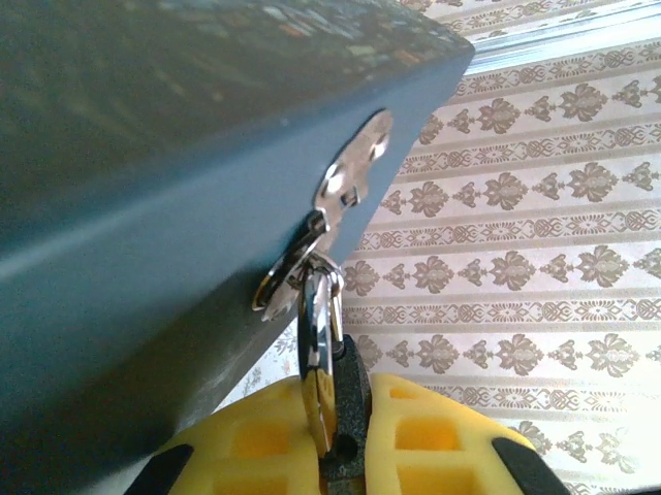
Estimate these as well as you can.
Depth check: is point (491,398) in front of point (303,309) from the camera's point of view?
nope

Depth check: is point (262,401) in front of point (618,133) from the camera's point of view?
yep

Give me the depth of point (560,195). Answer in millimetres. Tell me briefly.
Around 682mm.

